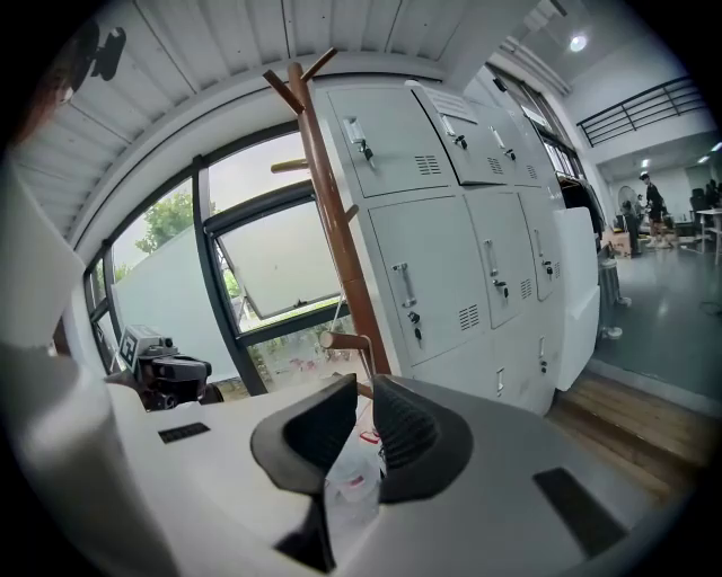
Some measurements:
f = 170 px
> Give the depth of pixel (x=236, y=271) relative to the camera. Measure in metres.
Around 1.170m
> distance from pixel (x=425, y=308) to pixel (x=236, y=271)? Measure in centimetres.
Around 138.7cm
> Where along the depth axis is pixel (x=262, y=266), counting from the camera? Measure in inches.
Around 47.0in
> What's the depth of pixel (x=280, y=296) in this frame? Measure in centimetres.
Around 127.2cm
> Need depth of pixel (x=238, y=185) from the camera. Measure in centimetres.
Around 108.1cm
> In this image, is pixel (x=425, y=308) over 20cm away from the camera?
Yes
